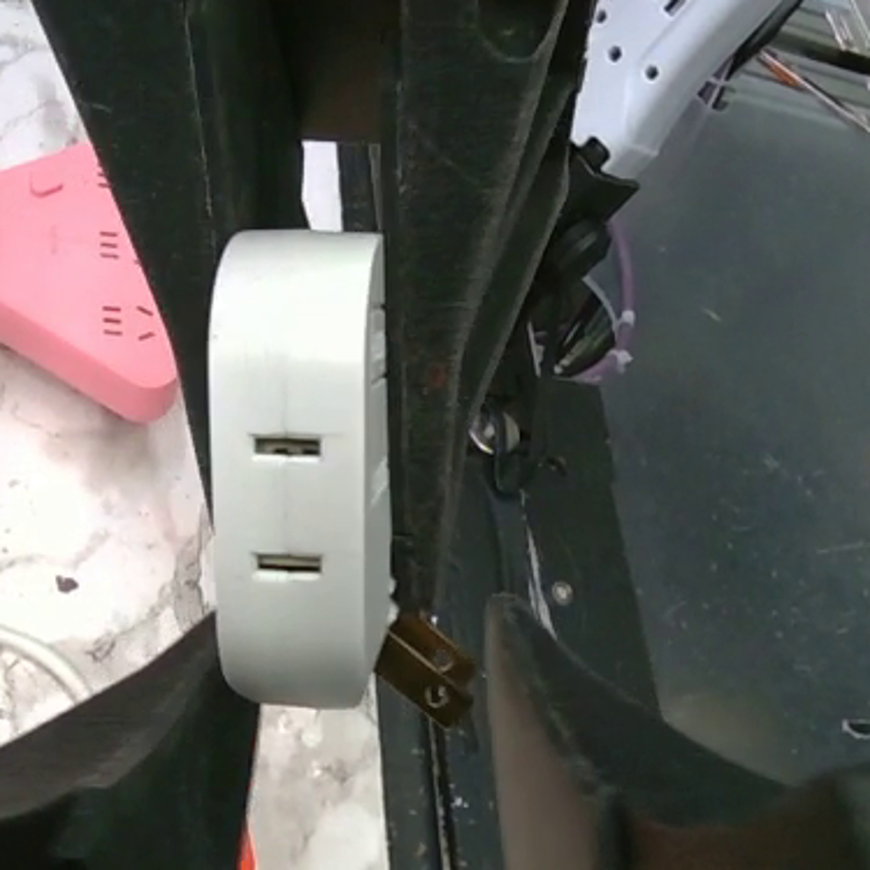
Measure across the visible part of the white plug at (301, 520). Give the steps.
Actual size: about 5.3 cm
Edge pixels: (294, 233), (307, 706)
Apparent size = sqrt((307 - 294)^2 + (706 - 233)^2) = 473 px
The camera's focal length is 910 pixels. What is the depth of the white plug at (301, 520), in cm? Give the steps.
Distance = focal length * actual size / apparent size = 910 * 5.3 / 473 = 10.2 cm
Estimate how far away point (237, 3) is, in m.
0.105
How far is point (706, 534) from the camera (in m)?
0.537
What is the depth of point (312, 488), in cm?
9.6
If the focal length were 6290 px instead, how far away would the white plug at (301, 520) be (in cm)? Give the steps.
Distance = focal length * actual size / apparent size = 6290 * 5.3 / 473 = 70.5 cm
